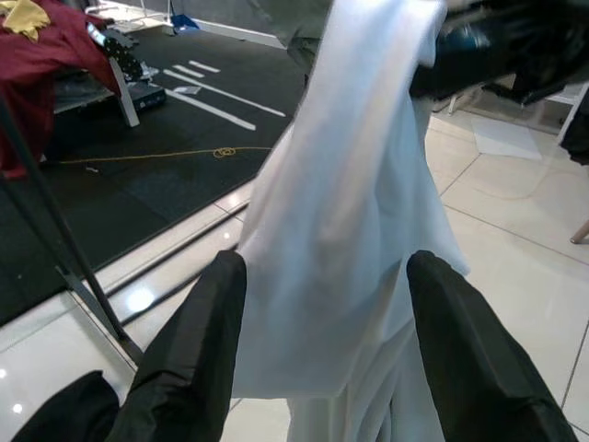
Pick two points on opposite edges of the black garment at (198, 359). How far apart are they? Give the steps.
Actual span ≈ 1.7 cm
Edge pixels: (155, 340), (232, 374)
Apparent span = √((232 - 155)² + (374 - 340)²) = 84 px
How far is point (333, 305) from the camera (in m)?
0.103
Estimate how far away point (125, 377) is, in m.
0.861
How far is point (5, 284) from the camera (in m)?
1.023
